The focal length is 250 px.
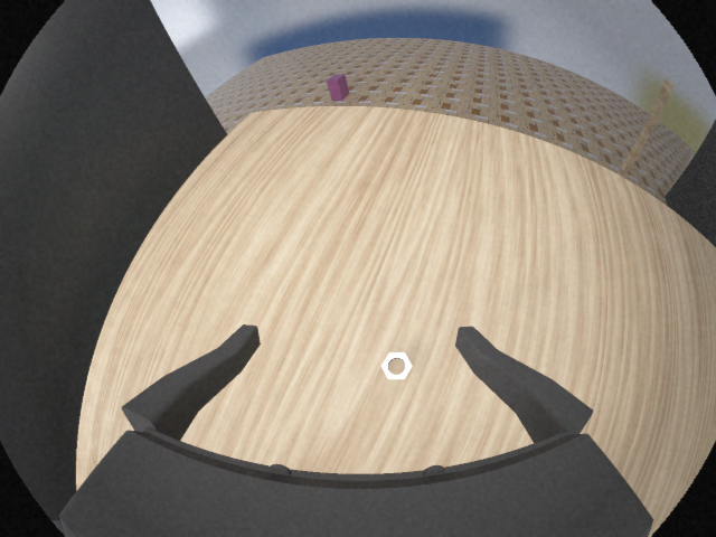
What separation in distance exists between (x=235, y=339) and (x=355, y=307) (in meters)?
0.085

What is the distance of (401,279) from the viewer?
0.171 m

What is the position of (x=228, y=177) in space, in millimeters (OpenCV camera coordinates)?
(-167, -118, 275)

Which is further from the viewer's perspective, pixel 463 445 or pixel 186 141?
pixel 186 141

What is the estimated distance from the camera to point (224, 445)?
135mm

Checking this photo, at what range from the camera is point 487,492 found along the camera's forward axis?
1.15 inches

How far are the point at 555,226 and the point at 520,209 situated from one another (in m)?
0.036

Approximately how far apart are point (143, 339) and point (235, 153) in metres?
0.273

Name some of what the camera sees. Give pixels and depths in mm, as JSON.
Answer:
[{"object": "nut", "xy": [396, 356], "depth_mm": 141}]

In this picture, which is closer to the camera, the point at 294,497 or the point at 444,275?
the point at 294,497

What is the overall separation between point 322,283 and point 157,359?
19.1 centimetres

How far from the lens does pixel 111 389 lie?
16.9 cm

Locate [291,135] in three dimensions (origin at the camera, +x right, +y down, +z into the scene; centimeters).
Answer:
(-8.8, -17.6, 28.8)

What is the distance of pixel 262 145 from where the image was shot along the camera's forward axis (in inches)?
11.50

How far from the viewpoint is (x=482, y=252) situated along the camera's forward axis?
16.8 centimetres

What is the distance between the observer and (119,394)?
0.165 metres

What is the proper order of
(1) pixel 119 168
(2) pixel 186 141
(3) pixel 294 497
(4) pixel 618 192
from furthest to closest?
(2) pixel 186 141, (1) pixel 119 168, (4) pixel 618 192, (3) pixel 294 497

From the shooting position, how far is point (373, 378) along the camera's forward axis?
0.145 m
